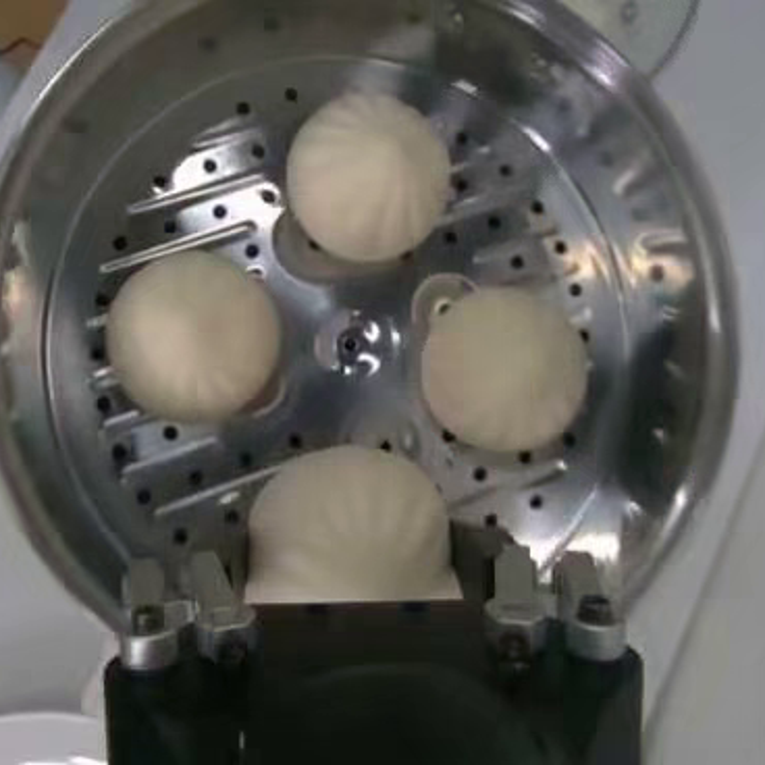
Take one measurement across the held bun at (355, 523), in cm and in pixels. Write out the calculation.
True span ≈ 6.9 cm
Opposite edges: (250, 526), (448, 521)
Apparent span = √((448 - 250)² + (526 - 521)²) = 198 px
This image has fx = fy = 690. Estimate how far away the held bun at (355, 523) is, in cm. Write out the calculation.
Depth = focal length · true span / apparent span = 690 · 6.9 / 198 = 24.0 cm
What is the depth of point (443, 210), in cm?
31.4
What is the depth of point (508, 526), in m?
0.319
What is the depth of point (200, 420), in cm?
29.8
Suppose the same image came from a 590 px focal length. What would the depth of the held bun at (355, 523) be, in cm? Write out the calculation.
Depth = focal length · true span / apparent span = 590 · 6.9 / 198 = 20.6 cm
